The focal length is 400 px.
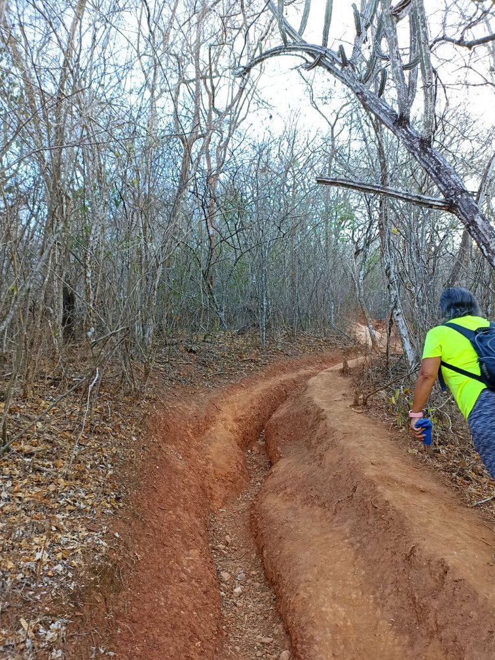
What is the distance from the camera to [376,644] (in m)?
3.04

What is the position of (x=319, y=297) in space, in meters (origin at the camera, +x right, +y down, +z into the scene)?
(2.83, -1.25, 15.67)

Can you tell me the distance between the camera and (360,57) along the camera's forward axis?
4196 millimetres

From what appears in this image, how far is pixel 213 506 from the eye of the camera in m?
5.44

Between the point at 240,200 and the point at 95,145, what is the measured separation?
6928 millimetres

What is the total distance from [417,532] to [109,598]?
257 centimetres

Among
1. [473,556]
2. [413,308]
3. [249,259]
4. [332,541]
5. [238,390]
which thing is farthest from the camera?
[249,259]

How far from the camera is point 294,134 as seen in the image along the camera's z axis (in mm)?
12270

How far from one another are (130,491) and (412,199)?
382 cm

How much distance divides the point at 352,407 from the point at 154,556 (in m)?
4.30

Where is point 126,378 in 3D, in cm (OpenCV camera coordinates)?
(-178, 71, 591)

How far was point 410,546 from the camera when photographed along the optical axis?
3403mm

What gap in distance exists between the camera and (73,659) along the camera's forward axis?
2.33 metres

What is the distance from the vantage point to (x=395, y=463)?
4.78 metres

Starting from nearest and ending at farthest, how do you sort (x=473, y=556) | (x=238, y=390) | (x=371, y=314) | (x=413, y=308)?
1. (x=473, y=556)
2. (x=413, y=308)
3. (x=238, y=390)
4. (x=371, y=314)

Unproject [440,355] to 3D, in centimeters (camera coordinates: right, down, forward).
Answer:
(147, 19, 303)

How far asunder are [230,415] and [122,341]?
3.17 meters

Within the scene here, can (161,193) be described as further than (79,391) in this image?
Yes

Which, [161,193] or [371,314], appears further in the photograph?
[371,314]

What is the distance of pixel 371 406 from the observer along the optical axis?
681 centimetres

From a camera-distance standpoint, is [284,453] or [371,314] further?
[371,314]

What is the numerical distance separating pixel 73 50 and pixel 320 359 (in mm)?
10141

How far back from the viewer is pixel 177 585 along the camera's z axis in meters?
3.52
